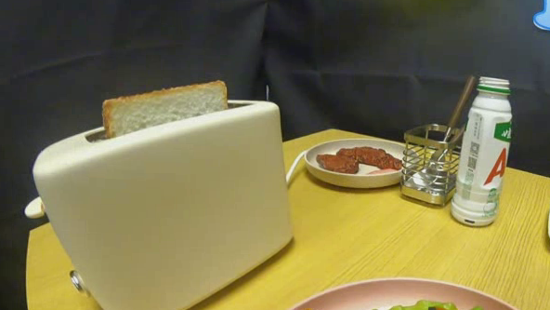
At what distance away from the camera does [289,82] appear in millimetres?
1068

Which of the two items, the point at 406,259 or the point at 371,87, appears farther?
the point at 371,87

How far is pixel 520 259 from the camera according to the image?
0.770ft

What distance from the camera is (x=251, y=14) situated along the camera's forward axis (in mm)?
1022

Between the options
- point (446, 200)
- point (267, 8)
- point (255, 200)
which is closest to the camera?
point (255, 200)

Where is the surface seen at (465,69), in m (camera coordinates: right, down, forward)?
(0.430, -0.254, 0.599)

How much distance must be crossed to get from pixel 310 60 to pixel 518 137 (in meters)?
0.69

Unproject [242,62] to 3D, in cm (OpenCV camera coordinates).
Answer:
(-13.9, -37.8, 106.5)

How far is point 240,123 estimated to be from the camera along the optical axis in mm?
252

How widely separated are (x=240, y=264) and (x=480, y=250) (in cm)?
27.0

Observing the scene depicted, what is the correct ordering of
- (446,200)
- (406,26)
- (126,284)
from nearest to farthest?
(126,284) → (446,200) → (406,26)

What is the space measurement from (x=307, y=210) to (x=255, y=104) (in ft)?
0.79

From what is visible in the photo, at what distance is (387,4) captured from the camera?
721 mm

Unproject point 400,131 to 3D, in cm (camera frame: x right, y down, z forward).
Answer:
(33.7, -7.9, 77.7)

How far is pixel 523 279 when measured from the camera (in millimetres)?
204

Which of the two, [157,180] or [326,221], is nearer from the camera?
[157,180]

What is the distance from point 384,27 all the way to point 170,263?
814 mm

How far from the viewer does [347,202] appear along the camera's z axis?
456 millimetres

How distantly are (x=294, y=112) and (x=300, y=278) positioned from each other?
33.47 inches

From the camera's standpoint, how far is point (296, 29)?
3.238 feet

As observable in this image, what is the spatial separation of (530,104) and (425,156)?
14.08 inches

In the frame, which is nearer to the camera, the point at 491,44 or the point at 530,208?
the point at 530,208

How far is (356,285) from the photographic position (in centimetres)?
22.7
